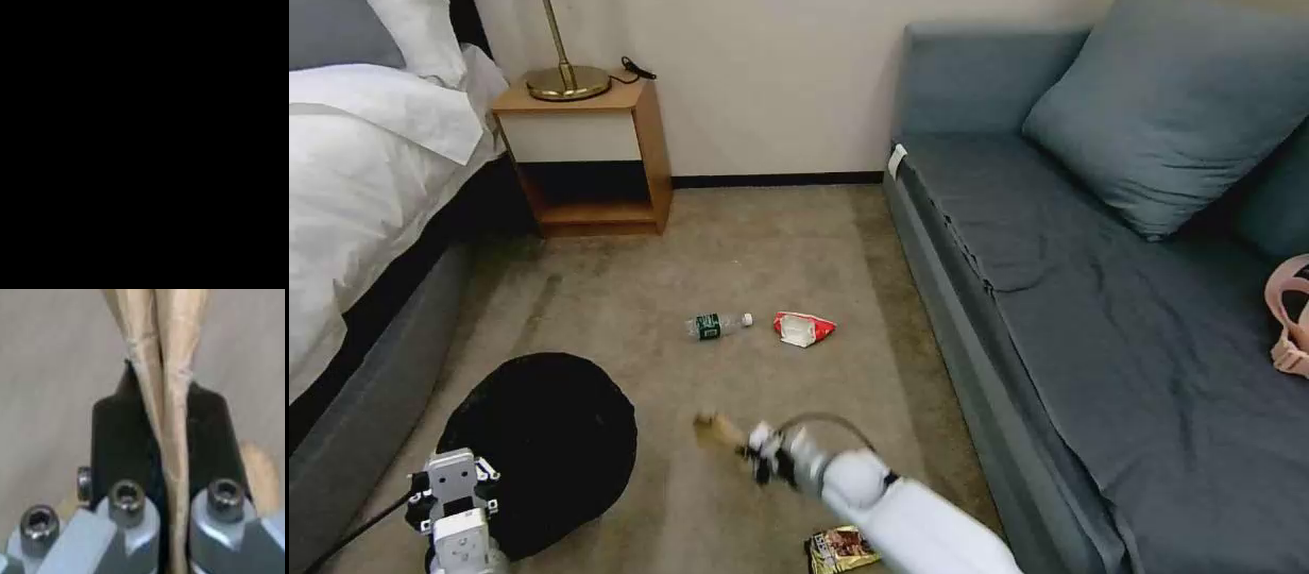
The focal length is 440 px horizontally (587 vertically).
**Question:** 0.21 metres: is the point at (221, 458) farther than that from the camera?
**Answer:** no

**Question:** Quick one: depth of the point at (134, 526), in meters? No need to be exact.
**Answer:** 0.09

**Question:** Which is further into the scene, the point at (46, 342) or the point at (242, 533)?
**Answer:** point at (46, 342)

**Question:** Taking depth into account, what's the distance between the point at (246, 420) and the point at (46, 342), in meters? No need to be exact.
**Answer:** 0.17

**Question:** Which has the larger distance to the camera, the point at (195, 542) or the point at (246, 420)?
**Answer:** point at (246, 420)

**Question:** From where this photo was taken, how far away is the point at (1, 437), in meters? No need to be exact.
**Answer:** 0.31

